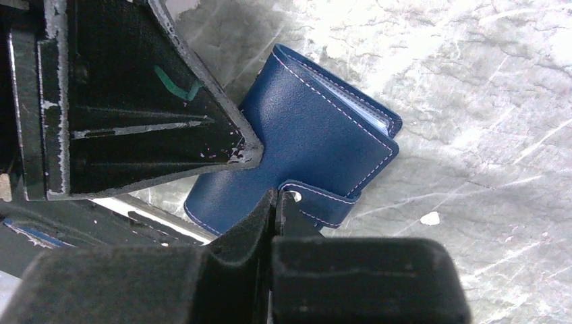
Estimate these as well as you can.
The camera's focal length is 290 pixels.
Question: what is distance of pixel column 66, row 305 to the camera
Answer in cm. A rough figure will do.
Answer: roughly 3 cm

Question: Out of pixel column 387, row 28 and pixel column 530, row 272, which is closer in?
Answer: pixel column 387, row 28

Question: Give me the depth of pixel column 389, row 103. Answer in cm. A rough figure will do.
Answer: roughly 15 cm

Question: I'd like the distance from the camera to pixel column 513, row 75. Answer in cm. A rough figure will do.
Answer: roughly 13 cm

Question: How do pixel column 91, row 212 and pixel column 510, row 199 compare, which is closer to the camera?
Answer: pixel column 510, row 199

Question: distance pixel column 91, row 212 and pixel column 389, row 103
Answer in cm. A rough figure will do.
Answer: roughly 21 cm

